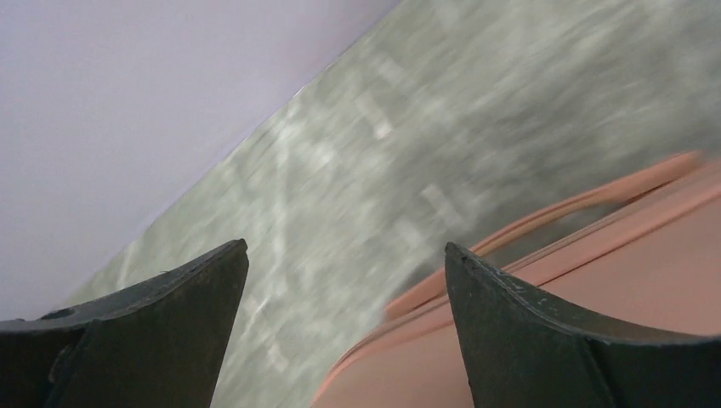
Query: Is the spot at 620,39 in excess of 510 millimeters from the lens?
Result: No.
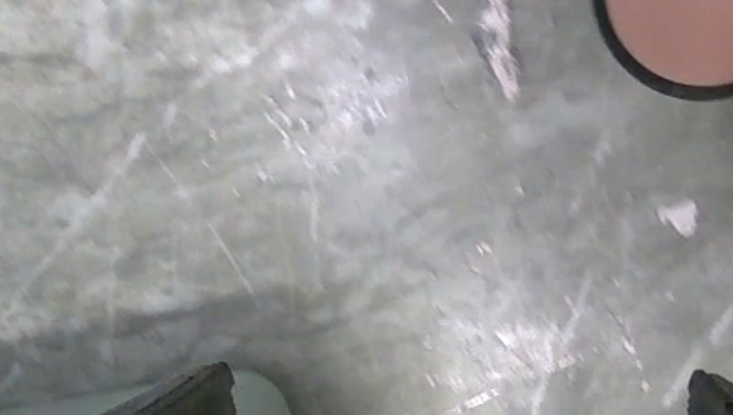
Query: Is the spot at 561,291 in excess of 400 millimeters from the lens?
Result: No.
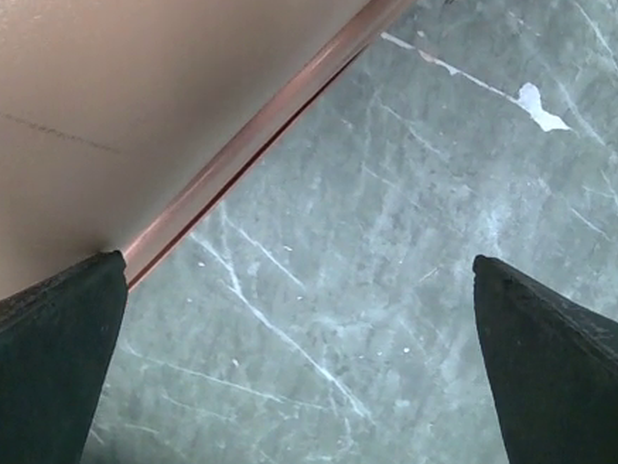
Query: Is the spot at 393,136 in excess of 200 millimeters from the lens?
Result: Yes.
